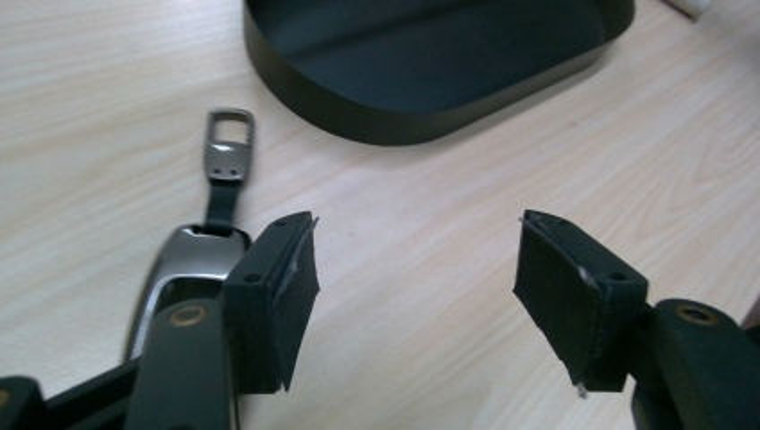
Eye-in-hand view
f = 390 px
Input: How wide does the metal clip @ x=228, y=156 measure (meters)? Leave out the unit.
Output: 0.019
Input: What's the distance from my viewpoint to the metal clip @ x=228, y=156 (meters)? Leave out the unit.
Output: 0.173
